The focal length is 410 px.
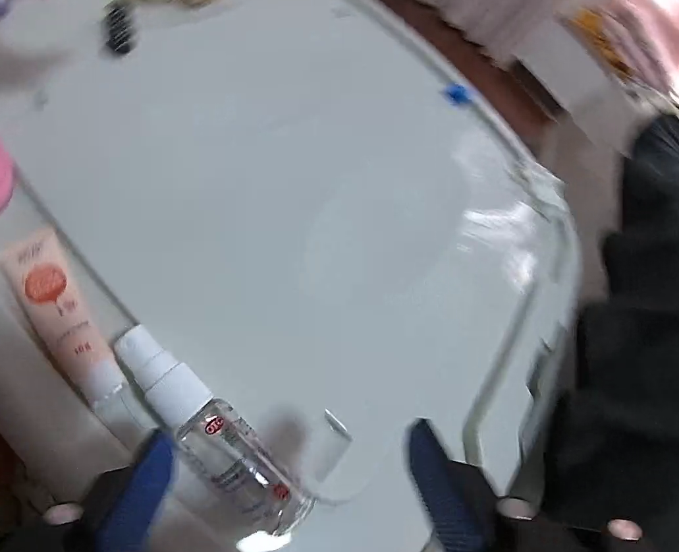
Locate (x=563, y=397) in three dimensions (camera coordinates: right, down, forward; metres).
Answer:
(0.172, 0.084, 0.263)

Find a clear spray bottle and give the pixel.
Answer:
[215,433]

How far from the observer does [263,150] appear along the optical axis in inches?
8.00

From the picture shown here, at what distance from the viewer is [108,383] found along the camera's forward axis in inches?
4.49

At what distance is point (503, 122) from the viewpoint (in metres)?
0.371

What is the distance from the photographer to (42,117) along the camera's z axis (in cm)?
14.8

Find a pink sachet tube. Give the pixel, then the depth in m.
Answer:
(58, 308), 0.115 m

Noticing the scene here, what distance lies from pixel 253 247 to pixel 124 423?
0.301 ft

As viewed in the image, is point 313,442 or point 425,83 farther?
point 425,83

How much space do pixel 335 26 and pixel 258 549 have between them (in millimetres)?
371

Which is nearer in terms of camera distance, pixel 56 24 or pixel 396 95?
pixel 56 24

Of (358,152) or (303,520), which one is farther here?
(358,152)

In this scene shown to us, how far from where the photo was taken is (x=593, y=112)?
0.904 m

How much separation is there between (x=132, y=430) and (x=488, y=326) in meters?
0.203

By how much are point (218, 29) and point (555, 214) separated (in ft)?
1.071

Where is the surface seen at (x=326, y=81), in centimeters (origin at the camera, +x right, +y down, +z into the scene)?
(-0.6, -13.6, 26.0)

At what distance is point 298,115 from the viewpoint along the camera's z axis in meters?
0.230

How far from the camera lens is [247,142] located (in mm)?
201

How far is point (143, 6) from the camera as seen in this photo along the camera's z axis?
216 millimetres
